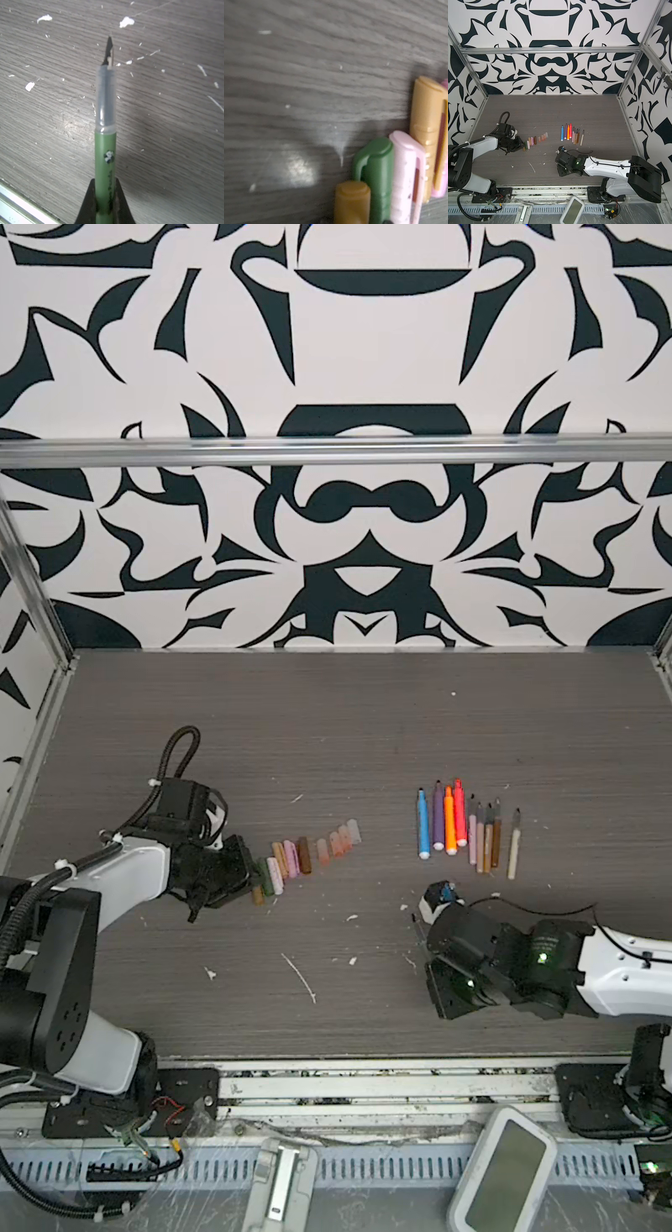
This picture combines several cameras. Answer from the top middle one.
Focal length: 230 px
**4 centimeters — is the point at x=325, y=220 closer than that to the camera?**
nope

**How far apart, point to point, are the point at x=325, y=220 and the point at x=395, y=31? No need to be exact.**
8 centimeters

**How far do you reckon the point at x=351, y=184 is from the point at x=246, y=181? No need to be exact.**
4 centimeters

**Which is farther out, the point at x=246, y=181 or the point at x=440, y=159?**
the point at x=440, y=159

**How long would a straight line from the point at x=440, y=159 to the point at x=412, y=37 be? No need to be exact.**
5 centimeters

**How far off is the point at x=351, y=184 from whoever took this picture? No need to be exact.**
9 centimeters

**Has the point at x=395, y=31 got more than 5 centimeters of space between it and the camera?**
yep

**What depth does the camera see the point at x=400, y=52 at? No need to be exact.**
9 centimeters

